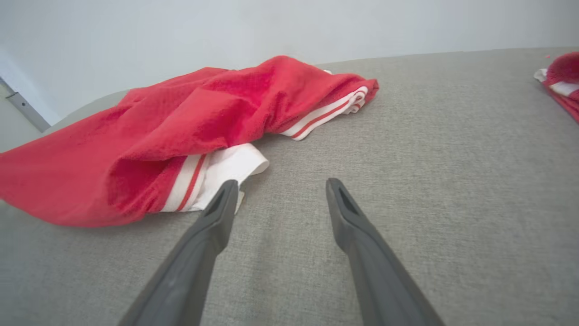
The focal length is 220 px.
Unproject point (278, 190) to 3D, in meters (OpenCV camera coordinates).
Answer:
(-0.007, 0.021, 0.164)

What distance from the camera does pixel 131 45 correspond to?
0.59m

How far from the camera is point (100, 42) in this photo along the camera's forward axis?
608 mm

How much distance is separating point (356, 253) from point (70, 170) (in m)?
0.27

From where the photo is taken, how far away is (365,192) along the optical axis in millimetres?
148

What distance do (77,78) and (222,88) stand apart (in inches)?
33.67

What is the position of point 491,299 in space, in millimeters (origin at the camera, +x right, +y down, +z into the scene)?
(95, 64, 98)

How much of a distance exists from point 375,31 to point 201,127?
0.45m

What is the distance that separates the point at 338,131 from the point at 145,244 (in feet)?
0.58

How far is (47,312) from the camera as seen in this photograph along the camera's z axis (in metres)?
0.14

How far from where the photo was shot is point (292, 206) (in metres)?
0.15

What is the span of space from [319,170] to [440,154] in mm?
88

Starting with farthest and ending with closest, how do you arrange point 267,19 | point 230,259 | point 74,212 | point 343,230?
point 267,19, point 74,212, point 230,259, point 343,230

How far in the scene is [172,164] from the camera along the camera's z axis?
16.6 centimetres

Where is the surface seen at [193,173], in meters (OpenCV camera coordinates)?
(-0.072, 0.009, 0.168)

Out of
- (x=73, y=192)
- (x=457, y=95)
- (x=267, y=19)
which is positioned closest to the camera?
(x=73, y=192)

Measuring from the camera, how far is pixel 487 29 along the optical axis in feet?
1.31

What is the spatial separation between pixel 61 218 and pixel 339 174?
0.707 feet

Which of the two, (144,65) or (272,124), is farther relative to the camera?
(144,65)

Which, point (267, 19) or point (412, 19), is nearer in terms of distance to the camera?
point (412, 19)

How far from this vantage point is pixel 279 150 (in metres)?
0.19

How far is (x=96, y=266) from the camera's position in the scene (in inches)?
6.26

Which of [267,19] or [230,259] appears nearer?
[230,259]
